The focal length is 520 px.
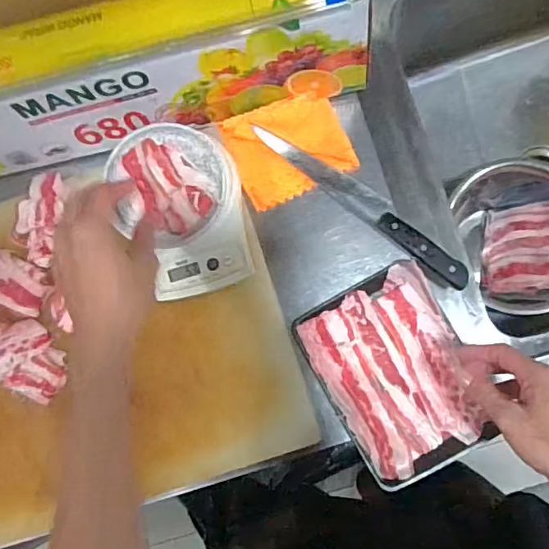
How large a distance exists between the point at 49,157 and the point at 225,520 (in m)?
0.611

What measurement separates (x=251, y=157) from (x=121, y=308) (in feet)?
0.950

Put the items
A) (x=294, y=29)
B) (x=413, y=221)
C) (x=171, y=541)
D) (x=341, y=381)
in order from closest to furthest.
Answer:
(x=294, y=29), (x=341, y=381), (x=413, y=221), (x=171, y=541)

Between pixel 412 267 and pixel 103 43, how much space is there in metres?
0.412

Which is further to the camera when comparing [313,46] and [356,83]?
[356,83]

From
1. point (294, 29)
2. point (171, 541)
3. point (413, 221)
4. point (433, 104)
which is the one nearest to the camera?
point (294, 29)

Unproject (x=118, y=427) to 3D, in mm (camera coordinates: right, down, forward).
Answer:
(-123, 124, 404)

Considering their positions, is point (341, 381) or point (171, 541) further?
point (171, 541)

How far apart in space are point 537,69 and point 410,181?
0.436m

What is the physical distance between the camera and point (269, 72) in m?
0.584

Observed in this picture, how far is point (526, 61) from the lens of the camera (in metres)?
0.928

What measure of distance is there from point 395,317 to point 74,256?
0.351 metres

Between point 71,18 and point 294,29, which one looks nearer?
point 294,29

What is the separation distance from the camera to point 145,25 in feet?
1.918

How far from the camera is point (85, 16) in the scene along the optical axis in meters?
0.587

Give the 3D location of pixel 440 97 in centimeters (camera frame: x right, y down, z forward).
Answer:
(30.1, -31.2, 96.3)

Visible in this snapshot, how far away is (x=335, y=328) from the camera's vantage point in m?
0.593

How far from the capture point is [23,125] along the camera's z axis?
0.598m

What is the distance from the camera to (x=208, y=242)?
1.976ft

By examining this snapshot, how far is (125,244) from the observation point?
43.1cm

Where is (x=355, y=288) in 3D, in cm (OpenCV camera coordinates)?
(9.8, 2.0, 61.3)

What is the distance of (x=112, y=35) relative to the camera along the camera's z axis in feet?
1.920

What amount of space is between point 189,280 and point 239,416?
0.167 meters
